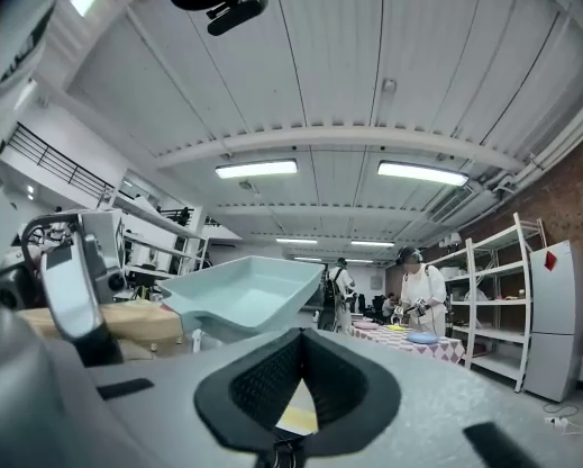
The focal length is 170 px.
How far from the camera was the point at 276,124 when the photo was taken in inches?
73.35

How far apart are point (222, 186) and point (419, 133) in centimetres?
338.7

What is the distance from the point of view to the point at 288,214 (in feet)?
12.925

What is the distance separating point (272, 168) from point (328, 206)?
182.7 centimetres

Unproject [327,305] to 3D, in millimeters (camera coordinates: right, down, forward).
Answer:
(561, 1123, 2474)

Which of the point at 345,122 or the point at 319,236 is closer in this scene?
the point at 345,122

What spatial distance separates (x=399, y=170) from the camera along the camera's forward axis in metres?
1.711

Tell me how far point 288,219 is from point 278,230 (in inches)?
34.53

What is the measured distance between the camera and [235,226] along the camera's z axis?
5.172m

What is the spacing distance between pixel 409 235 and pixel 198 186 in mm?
5506

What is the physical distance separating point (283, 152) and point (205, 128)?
3.722 feet

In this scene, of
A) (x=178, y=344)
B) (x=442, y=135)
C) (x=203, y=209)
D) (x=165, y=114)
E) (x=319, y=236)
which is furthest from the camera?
(x=319, y=236)

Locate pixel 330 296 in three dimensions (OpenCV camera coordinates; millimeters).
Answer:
(615, 980, 2494)

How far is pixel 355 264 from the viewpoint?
551.3cm

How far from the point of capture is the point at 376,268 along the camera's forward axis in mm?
5334

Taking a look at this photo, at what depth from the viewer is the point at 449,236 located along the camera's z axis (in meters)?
2.486

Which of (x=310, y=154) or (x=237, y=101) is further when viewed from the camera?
(x=310, y=154)

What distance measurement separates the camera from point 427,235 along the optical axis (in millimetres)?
3940

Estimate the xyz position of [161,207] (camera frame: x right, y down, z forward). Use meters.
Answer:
(-5.711, -1.218, 6.430)

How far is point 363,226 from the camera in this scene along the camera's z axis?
13.824 ft

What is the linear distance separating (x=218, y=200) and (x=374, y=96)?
12.271 feet

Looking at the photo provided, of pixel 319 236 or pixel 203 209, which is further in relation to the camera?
pixel 319 236

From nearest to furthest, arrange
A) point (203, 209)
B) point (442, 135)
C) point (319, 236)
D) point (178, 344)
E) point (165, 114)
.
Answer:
1. point (442, 135)
2. point (165, 114)
3. point (178, 344)
4. point (203, 209)
5. point (319, 236)
